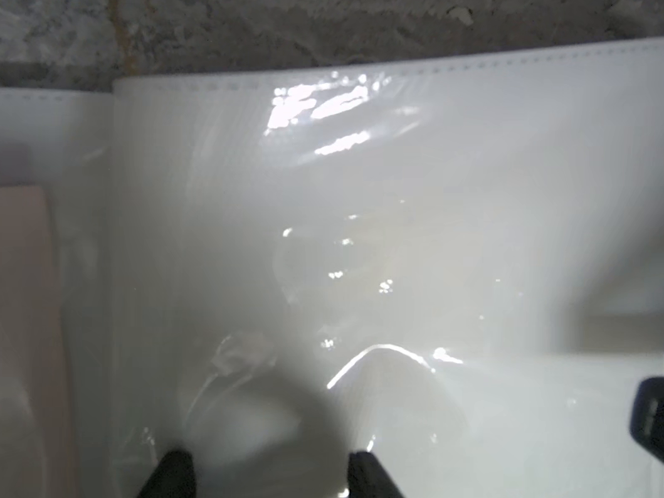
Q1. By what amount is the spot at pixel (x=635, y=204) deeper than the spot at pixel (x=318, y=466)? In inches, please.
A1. 1.0in.

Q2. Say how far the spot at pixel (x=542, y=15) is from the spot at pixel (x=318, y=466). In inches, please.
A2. 5.4in.

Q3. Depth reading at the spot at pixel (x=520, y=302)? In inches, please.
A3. 4.4in.

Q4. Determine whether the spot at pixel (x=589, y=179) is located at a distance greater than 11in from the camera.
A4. No.

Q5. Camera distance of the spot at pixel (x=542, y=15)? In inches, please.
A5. 5.4in.

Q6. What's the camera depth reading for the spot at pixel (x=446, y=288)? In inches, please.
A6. 4.2in.

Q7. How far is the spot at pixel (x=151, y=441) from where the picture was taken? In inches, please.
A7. 3.5in.

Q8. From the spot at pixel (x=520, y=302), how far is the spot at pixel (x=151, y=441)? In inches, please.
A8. 3.7in.

